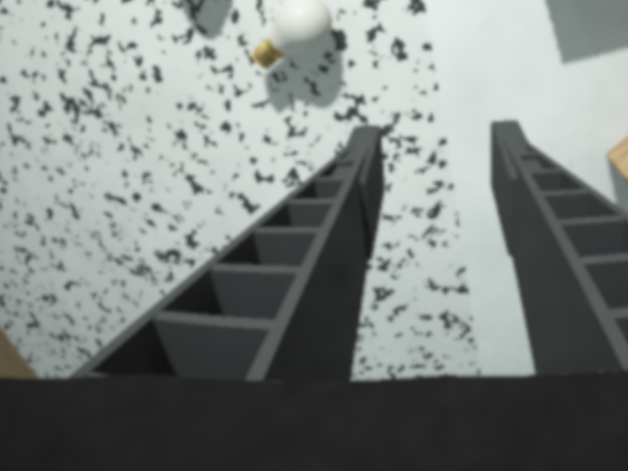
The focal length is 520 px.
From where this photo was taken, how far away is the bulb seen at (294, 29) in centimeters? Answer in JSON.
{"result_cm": 23.8}
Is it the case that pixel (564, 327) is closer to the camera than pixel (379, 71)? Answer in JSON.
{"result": true}
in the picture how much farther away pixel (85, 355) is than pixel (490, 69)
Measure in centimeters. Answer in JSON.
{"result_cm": 18.9}
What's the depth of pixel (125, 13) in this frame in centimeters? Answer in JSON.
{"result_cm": 27.3}
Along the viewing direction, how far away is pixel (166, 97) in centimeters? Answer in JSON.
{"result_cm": 30.0}
